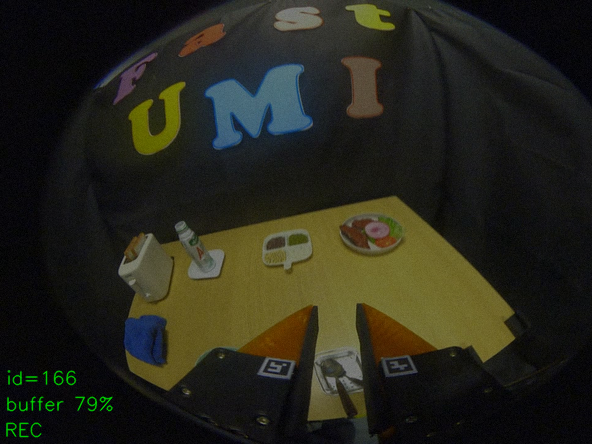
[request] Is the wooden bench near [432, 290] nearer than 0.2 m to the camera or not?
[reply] no
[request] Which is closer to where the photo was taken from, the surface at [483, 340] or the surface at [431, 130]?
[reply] The surface at [483, 340] is closer to the camera.
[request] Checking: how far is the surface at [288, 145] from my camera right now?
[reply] 0.607 m or so.
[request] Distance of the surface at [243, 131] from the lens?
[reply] Somewhere near 0.559 m.
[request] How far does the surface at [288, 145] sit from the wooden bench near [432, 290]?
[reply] Looks like 0.649 m.
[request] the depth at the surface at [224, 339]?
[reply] It's about 0.374 m away.
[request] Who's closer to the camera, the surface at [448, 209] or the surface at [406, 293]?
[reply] It's the surface at [406, 293].
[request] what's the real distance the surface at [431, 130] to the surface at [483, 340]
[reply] Straight line: 0.787 m.
